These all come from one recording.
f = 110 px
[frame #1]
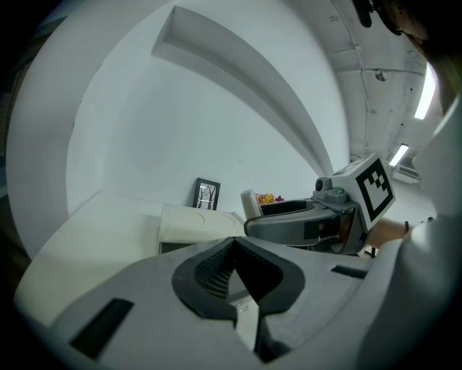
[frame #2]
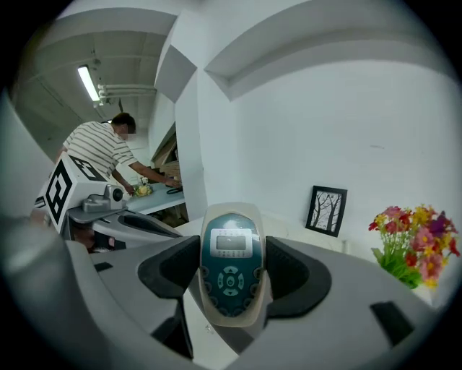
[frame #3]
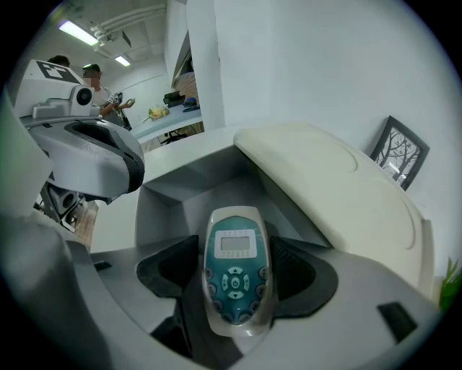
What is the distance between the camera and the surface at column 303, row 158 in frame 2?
The camera is 34.1cm from the surface at column 303, row 158 in frame 2.
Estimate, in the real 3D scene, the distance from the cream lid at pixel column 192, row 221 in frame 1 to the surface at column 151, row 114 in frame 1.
About 40.6cm, straight-line.
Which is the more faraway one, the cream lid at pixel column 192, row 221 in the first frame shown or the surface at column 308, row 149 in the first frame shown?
The surface at column 308, row 149 in the first frame shown is deeper.
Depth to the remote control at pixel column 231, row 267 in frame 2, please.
It's 8.8cm away.
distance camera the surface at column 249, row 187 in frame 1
It's 63.6cm away.
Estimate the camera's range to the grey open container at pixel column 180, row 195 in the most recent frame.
The depth is 14.2cm.
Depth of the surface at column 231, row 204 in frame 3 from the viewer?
14.0cm, roughly.
